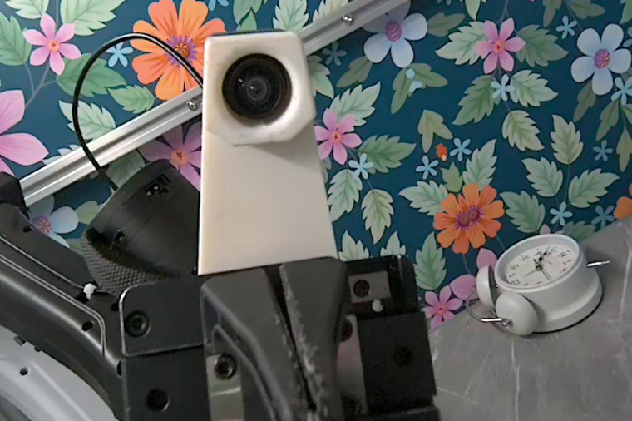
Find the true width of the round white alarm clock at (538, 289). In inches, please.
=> Looks like 4.5 in.
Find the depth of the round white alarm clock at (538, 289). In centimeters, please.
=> It's 62.7 cm away.
